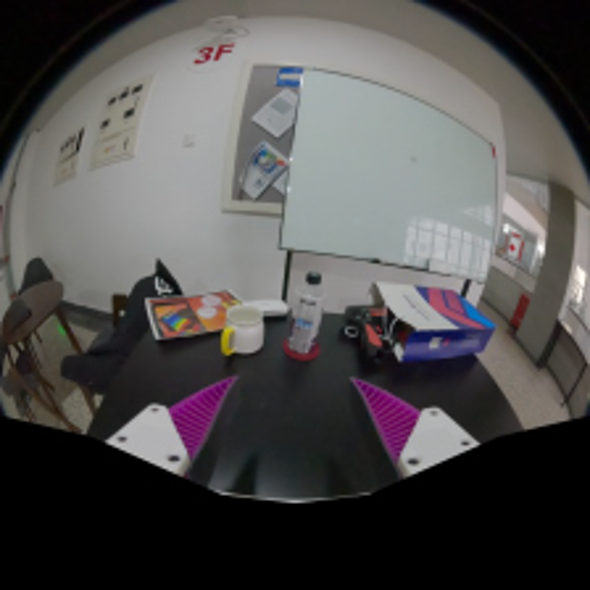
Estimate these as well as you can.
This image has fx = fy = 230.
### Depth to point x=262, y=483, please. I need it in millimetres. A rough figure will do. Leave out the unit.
243

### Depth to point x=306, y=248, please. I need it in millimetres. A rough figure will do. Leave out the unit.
939

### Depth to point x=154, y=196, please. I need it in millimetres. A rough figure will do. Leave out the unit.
1180

